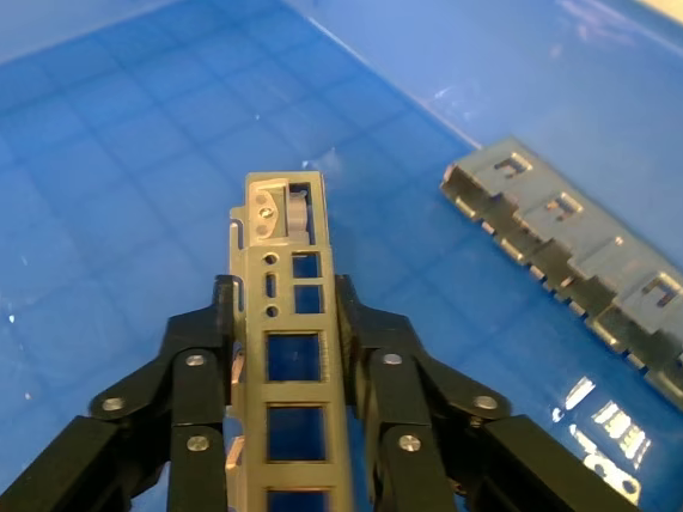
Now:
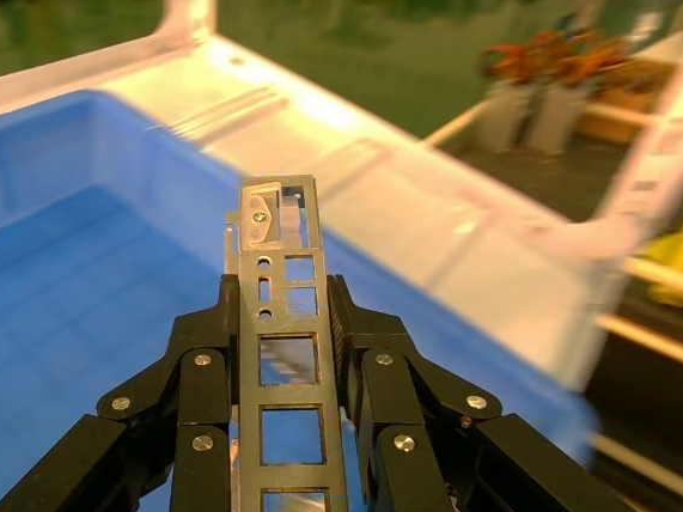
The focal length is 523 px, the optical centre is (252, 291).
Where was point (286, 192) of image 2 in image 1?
moved
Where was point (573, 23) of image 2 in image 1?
out of view
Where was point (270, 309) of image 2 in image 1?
moved
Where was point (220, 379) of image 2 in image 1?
on the gripper
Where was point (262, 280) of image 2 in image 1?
moved
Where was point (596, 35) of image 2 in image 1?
out of view
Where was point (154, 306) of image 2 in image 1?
[316, 141]
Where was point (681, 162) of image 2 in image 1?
out of view
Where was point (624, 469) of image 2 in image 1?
out of view
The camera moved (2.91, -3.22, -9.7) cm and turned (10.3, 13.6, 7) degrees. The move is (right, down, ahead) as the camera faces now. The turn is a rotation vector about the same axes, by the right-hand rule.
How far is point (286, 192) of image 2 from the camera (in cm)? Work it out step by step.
Same point in image 1: it moved, so can't triangulate
Estimated depth ≈ 17.7 cm
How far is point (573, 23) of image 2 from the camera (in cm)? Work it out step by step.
Same point in image 1: out of view, so can't triangulate
Estimated depth ≈ 125.8 cm
